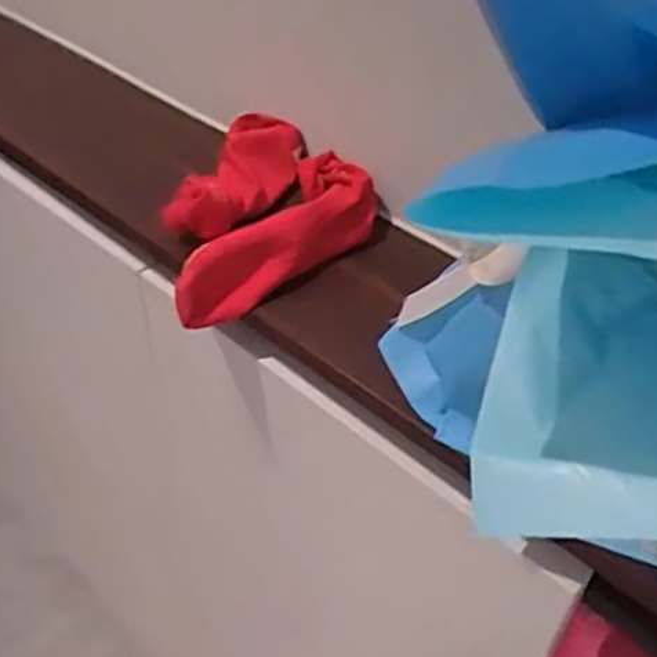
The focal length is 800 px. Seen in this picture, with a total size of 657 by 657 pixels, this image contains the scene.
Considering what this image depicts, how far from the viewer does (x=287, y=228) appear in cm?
59.2

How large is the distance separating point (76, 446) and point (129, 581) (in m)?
0.28

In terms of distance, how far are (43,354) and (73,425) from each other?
15.2cm

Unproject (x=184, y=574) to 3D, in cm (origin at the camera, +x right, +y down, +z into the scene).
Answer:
(-24.5, 41.7, 136.1)

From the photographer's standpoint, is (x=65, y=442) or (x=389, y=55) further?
(x=65, y=442)

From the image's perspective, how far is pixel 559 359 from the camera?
1.030 ft

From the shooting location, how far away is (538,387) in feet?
1.00

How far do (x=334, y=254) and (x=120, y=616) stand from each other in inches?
40.12

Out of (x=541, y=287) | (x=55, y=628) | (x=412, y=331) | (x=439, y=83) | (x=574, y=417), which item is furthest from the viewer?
(x=55, y=628)

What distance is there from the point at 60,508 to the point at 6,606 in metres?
0.19

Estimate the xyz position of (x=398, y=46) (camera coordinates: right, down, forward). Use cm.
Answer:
(5.7, -23.1, 64.4)

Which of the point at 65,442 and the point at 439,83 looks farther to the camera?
the point at 65,442

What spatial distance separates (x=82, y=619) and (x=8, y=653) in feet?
0.49

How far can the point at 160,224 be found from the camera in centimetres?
62.3

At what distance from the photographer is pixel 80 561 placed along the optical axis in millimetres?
1470

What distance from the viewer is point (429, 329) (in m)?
0.50

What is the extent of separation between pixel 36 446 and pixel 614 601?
1303 millimetres

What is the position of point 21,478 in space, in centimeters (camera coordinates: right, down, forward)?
(-60.0, 29.2, 155.6)

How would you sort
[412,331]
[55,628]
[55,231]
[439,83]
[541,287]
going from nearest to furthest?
[541,287] → [412,331] → [439,83] → [55,231] → [55,628]

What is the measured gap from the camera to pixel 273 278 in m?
0.59

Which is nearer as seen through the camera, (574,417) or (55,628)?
(574,417)

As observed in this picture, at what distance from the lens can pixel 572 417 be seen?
0.974ft

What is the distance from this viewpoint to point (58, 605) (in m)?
1.44
